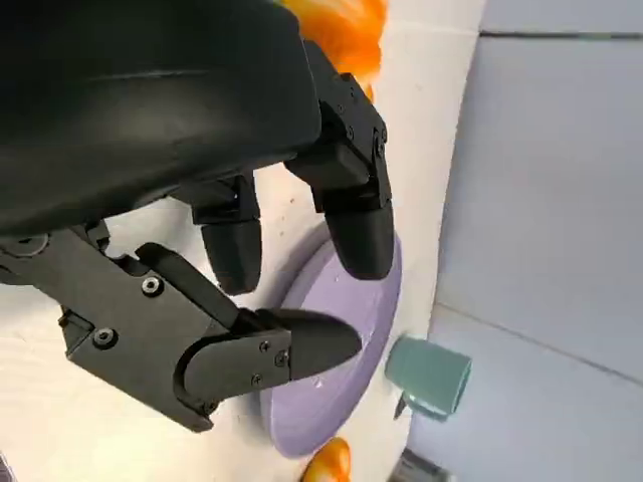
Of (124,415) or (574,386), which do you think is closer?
(124,415)

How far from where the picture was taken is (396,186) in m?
0.404

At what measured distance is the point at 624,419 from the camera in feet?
1.740

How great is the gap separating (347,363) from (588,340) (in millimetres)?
357

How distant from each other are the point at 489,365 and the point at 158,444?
559mm

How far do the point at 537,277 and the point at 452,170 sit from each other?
0.619ft

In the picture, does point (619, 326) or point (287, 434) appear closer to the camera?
point (287, 434)

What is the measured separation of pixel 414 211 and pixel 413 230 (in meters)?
0.029

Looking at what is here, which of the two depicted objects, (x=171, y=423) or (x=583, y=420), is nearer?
(x=171, y=423)

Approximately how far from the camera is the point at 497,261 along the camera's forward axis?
0.568 meters

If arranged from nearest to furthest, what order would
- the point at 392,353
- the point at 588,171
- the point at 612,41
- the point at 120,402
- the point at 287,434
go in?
the point at 120,402, the point at 287,434, the point at 612,41, the point at 588,171, the point at 392,353

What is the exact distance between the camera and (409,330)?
0.590 m

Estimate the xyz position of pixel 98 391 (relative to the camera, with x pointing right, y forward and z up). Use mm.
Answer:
(-104, 178, -68)

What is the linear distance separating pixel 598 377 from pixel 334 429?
15.84 inches

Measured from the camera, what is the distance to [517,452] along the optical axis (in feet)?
2.180

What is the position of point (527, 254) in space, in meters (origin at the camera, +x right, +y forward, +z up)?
(0.274, 0.537, -0.016)

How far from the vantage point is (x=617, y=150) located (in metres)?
0.434

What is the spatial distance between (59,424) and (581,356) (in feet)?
1.972

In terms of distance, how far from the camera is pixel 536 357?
58.3 centimetres

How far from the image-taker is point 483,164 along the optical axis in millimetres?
531

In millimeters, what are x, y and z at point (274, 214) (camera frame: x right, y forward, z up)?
(-33, 253, 18)

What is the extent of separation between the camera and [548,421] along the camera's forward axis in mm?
606

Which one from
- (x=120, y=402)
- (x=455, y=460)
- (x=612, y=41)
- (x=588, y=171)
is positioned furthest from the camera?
(x=455, y=460)
